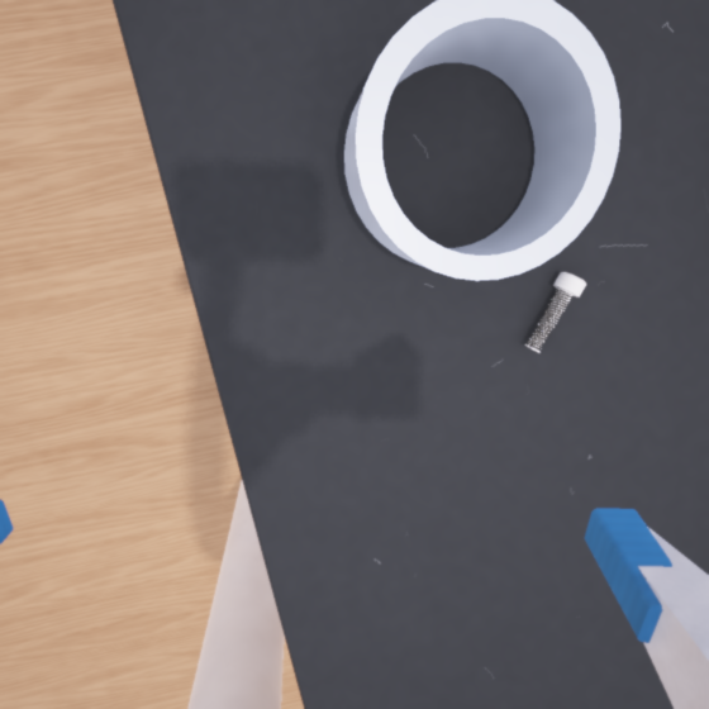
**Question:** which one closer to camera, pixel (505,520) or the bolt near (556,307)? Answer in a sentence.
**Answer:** Of pixel (505,520) and the bolt near (556,307), the lower depth value goes to the bolt near (556,307).

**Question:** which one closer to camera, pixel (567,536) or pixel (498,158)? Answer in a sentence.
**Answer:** Of pixel (567,536) and pixel (498,158), the lower depth value goes to pixel (498,158).

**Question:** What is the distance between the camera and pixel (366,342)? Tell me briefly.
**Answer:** In camera coordinates, pixel (366,342) has a depth of 23.5 centimetres.

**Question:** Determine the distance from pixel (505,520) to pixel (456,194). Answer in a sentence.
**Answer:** A straight line from pixel (505,520) to pixel (456,194) would be 17.2 centimetres long.

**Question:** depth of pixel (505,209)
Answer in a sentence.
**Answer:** By my estimate, pixel (505,209) is 22.5 centimetres from the camera.

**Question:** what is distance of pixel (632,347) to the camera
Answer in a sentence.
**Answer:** Seen from the camera, pixel (632,347) lies at a depth of 24.9 centimetres.

